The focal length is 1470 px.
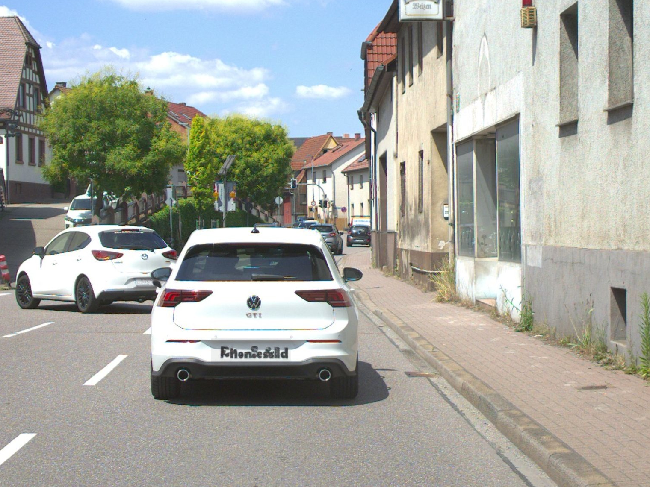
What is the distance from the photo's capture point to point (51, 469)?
344 inches

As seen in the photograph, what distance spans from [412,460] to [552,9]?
8586 millimetres

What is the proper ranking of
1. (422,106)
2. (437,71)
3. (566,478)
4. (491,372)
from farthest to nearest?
(422,106)
(437,71)
(491,372)
(566,478)

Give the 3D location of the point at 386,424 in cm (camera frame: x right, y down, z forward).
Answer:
(46, 134, 1091)

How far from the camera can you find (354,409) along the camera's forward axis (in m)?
11.7

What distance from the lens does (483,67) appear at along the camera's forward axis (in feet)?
73.2

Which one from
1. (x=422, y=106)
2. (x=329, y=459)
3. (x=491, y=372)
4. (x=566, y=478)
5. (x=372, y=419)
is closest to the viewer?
(x=566, y=478)

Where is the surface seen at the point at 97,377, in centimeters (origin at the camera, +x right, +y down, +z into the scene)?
(-216, 127, 1388)

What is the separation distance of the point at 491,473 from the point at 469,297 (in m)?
14.6

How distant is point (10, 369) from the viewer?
14496 mm

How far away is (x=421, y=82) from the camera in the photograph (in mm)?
31954

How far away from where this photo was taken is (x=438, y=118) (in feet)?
93.6

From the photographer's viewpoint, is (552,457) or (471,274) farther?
(471,274)

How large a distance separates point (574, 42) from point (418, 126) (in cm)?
1741

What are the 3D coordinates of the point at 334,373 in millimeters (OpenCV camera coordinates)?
(78, 1045, 11845)

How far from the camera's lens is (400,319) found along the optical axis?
21.4 metres

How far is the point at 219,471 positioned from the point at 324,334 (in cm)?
282

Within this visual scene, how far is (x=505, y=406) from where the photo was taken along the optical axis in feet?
36.0

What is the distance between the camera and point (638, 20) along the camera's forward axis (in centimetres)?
1342

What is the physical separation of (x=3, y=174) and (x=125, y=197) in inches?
922

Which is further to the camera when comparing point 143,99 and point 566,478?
point 143,99

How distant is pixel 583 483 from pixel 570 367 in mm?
5340

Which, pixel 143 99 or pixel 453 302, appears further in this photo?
pixel 143 99
